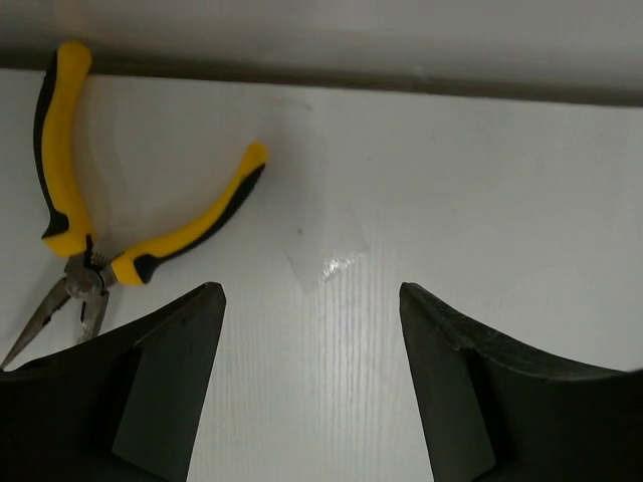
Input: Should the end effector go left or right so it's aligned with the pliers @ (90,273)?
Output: Left
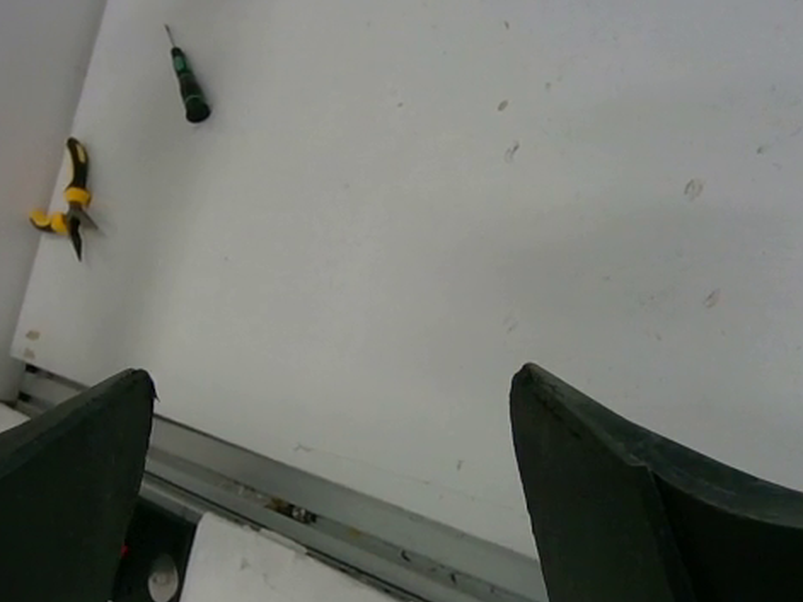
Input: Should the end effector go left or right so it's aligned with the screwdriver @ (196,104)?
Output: Left
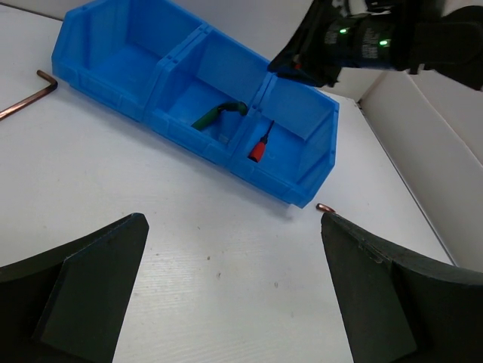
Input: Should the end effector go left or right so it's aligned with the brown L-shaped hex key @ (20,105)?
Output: Left
